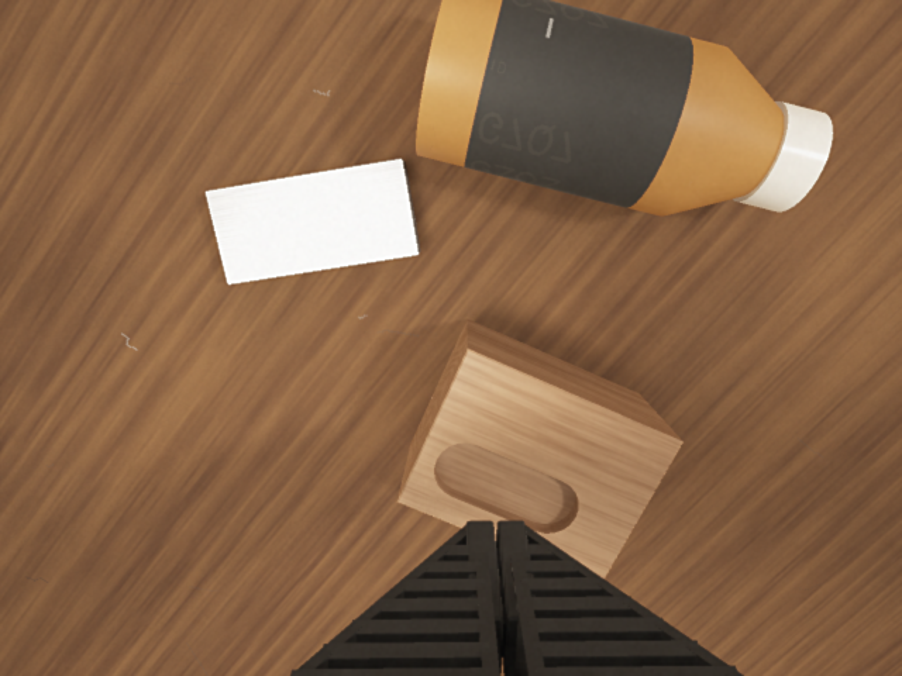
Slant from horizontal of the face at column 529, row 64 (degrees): 5
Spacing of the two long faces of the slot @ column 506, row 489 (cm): 1.9
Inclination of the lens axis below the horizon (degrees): 77
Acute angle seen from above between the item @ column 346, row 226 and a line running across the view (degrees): 9
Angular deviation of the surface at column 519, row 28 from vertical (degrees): 65
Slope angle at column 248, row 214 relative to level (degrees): 0
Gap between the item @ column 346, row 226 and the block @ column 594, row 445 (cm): 3.0
